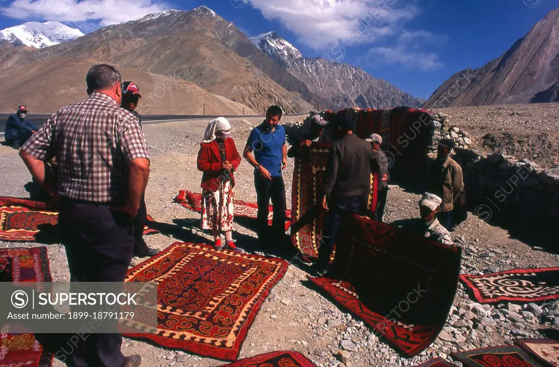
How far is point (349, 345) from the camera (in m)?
3.135
